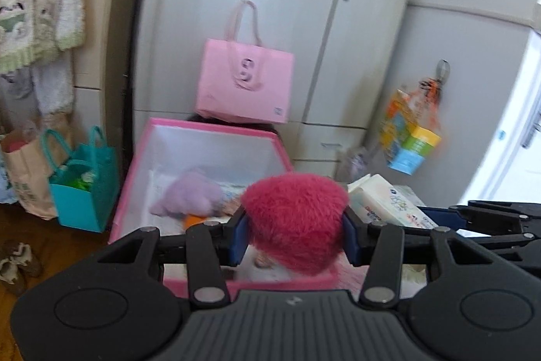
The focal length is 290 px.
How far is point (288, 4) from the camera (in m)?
0.983
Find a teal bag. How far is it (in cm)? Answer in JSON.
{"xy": [85, 205], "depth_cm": 74.6}
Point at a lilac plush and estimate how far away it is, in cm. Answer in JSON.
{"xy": [195, 195], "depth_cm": 34.8}
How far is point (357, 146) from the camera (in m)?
1.430
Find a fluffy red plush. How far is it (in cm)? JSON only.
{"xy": [294, 212], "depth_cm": 12.8}
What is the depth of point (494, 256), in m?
0.068
